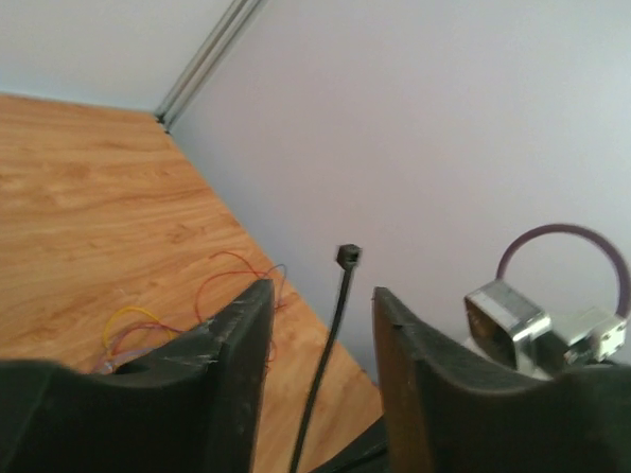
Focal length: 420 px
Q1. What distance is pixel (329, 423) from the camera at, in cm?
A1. 57.9 cm

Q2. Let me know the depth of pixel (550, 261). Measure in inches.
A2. 25.6 in

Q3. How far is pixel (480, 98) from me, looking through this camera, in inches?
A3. 25.6 in

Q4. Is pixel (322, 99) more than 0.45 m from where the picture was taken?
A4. yep

